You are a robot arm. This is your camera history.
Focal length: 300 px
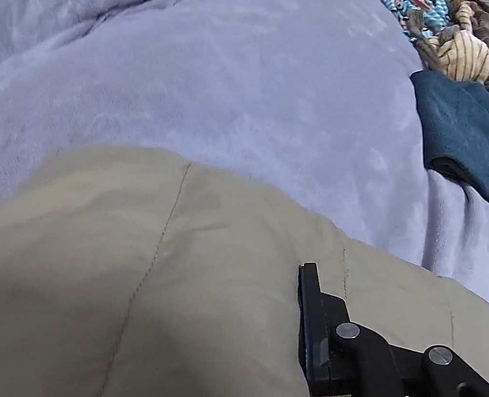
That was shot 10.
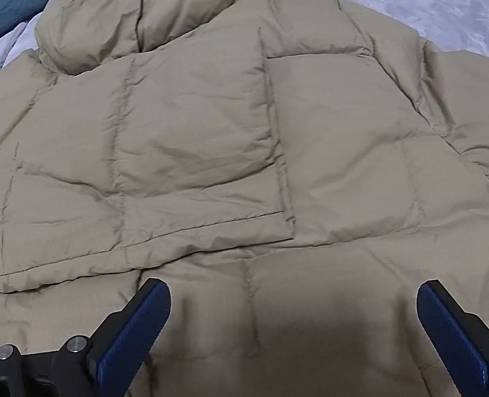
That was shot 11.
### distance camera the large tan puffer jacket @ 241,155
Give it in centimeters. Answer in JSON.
{"value_cm": 16.1}

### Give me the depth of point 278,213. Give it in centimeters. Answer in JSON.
{"value_cm": 16.0}

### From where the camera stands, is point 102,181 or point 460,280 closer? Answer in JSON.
{"value": "point 460,280"}

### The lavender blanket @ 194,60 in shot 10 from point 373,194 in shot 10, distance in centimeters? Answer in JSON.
{"value_cm": 18.0}

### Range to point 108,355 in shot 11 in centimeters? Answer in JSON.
{"value_cm": 6.9}

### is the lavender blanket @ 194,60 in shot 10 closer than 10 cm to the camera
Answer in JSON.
{"value": false}

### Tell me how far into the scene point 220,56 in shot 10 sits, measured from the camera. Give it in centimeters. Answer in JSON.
{"value_cm": 23.3}

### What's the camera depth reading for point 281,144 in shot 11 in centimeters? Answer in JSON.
{"value_cm": 17.3}

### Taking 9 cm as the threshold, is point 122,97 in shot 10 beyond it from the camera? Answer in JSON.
{"value": true}

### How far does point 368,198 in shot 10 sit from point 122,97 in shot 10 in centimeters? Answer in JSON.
{"value_cm": 19.3}

